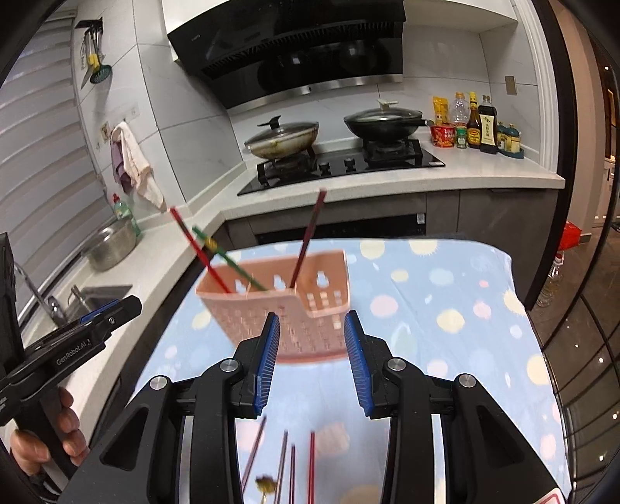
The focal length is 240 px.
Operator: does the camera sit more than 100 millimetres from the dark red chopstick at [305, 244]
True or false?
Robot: true
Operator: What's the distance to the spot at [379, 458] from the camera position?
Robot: 194 millimetres
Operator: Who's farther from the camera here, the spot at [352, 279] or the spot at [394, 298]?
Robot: the spot at [352, 279]
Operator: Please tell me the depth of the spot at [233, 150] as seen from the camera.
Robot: 1140 millimetres
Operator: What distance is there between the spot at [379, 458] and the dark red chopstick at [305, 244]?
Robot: 263 millimetres
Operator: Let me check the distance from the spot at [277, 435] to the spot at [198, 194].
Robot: 875 millimetres
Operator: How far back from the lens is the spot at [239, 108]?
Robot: 1009 millimetres
